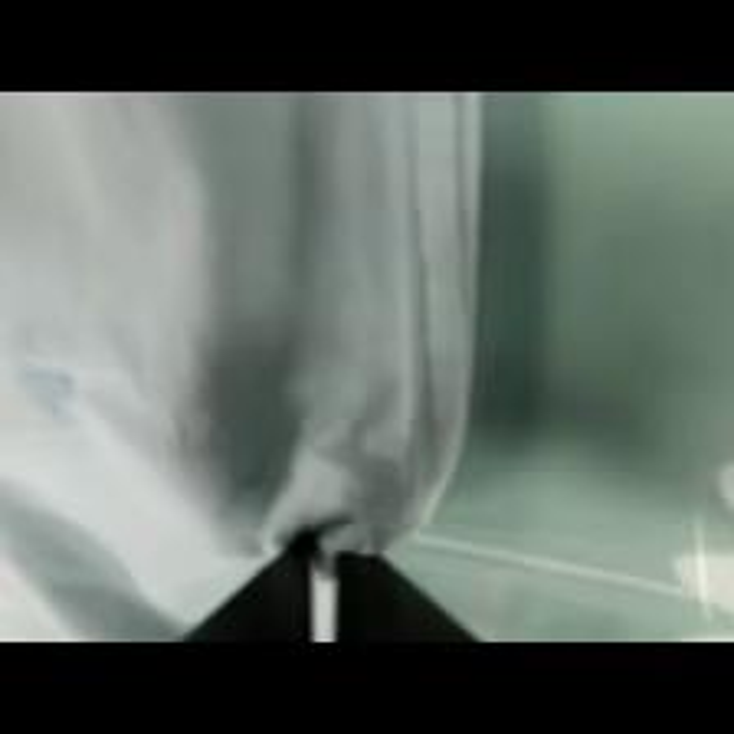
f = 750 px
### Of pixel column 617, row 286 and pixel column 709, row 568, which one is farther from the camera?
pixel column 709, row 568

### Find the distance between pixel column 463, row 365 and the camera. Use centimeters. A rough figure will do.
13

### Quick one: depth of pixel column 529, row 152, in centimeters? A rough figure will do.
11

